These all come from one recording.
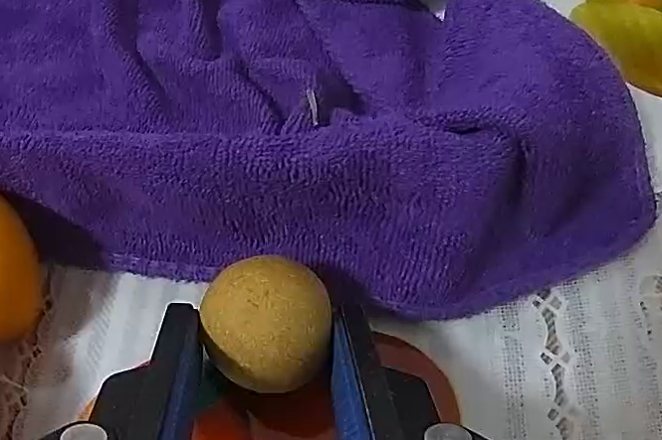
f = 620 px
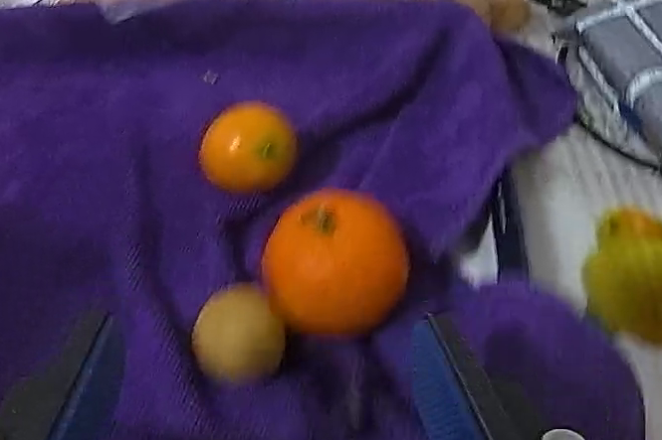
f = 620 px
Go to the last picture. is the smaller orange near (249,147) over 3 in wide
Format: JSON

{"result": false}

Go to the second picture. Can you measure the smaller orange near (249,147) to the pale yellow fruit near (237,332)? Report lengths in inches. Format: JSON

{"result_in": 2.7}

